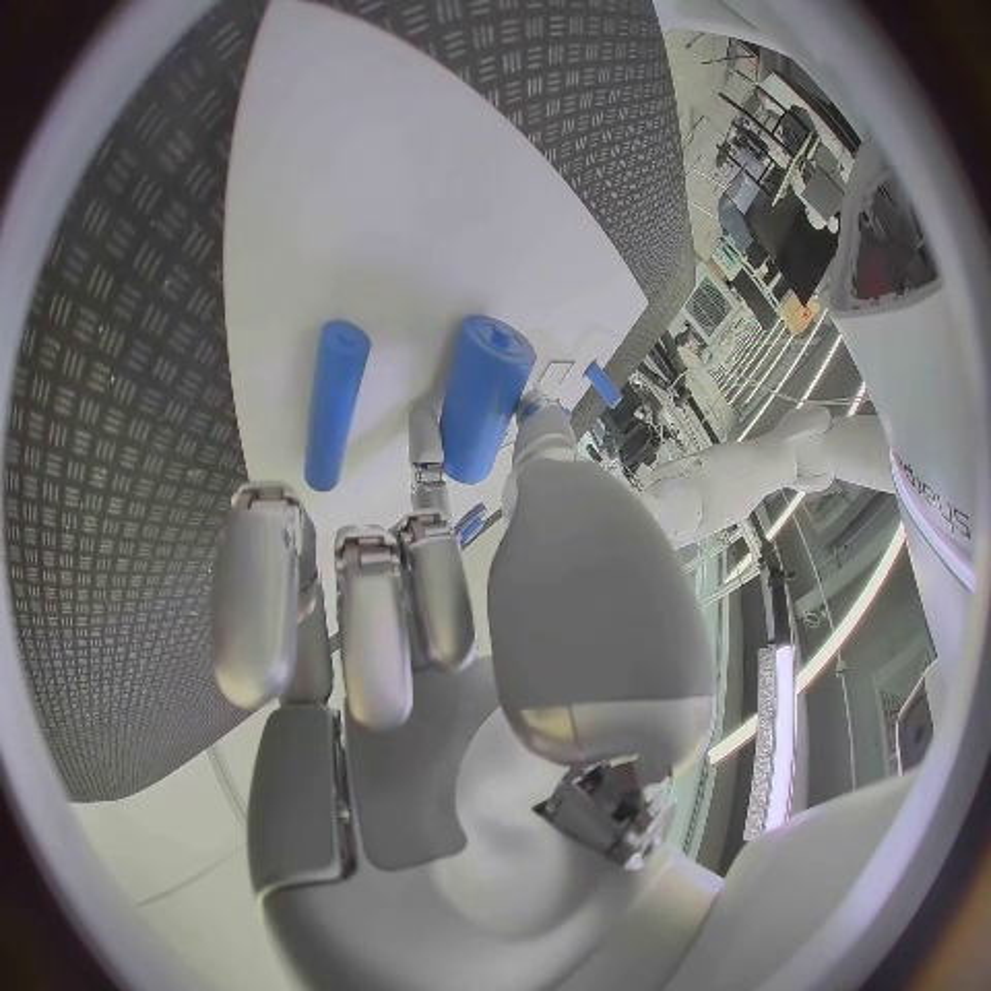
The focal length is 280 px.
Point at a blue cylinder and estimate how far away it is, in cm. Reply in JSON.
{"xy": [341, 352], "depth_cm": 6.4}
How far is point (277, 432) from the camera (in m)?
0.081
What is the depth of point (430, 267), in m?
0.081
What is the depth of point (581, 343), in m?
0.219
